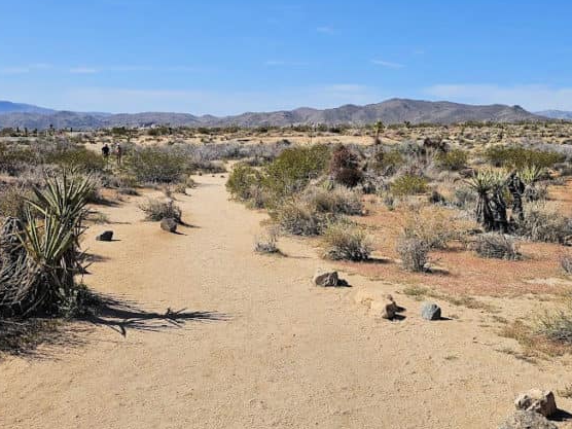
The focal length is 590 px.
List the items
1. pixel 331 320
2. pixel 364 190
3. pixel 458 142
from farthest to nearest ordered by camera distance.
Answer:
pixel 458 142 > pixel 364 190 > pixel 331 320

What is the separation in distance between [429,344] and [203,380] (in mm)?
2998

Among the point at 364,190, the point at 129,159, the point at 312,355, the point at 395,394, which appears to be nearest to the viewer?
the point at 395,394

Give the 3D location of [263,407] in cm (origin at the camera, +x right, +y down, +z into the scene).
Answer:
(-21, 191, 579)

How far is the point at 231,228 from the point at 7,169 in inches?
583

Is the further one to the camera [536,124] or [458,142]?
[536,124]

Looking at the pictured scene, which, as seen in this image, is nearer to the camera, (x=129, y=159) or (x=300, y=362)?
(x=300, y=362)

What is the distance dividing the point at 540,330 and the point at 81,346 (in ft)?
19.6

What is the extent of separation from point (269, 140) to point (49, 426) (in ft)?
182

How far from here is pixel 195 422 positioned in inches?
215

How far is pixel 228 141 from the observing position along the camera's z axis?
197 feet

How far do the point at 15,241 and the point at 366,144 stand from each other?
1822 inches

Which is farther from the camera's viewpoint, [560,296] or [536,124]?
[536,124]

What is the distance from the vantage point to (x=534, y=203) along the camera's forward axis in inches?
709

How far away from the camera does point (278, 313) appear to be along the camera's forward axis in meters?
8.98

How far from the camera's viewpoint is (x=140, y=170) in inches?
1147

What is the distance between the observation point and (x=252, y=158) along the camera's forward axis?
134ft

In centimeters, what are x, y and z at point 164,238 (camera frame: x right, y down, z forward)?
(-308, 61, 1527)

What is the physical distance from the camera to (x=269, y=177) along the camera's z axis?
73.3ft

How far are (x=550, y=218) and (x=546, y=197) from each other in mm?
7096

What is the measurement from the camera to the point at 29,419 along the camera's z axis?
17.7 feet

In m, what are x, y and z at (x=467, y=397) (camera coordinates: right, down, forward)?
(1.89, 1.91, 6.01)

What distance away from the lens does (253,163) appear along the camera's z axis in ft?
126
